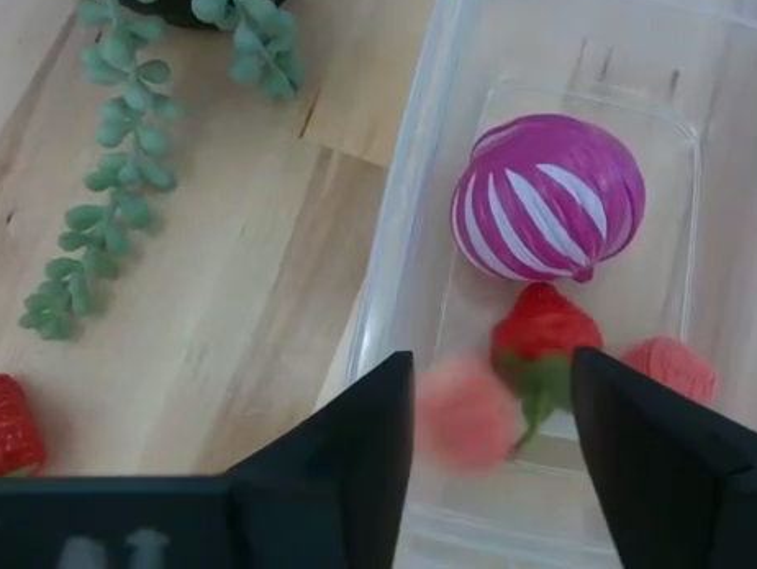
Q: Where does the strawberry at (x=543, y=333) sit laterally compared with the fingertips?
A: 0.7 inches right.
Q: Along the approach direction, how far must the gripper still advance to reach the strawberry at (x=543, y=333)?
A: 1.4 inches.
